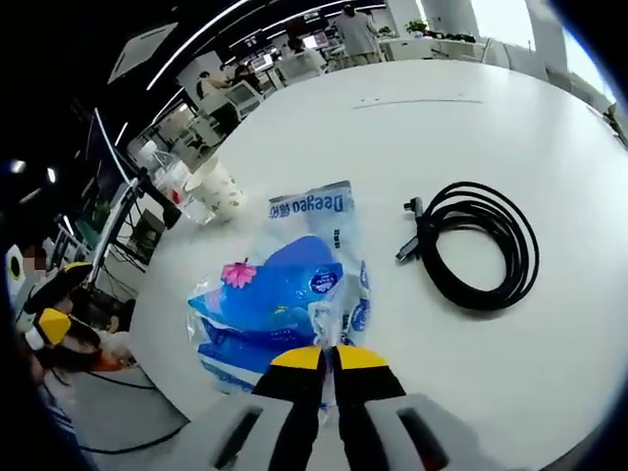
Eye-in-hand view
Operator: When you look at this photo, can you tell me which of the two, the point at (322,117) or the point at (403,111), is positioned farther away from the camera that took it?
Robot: point at (322,117)
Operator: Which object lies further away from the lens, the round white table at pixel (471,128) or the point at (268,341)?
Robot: round white table at pixel (471,128)
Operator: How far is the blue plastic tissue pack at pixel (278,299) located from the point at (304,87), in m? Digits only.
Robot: 0.827
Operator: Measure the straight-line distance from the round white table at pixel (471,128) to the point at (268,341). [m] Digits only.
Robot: 0.376
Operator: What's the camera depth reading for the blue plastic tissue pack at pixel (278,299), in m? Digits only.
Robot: 0.140
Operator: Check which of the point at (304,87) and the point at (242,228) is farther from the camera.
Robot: point at (304,87)
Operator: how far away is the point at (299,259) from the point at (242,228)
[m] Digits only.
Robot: 0.123
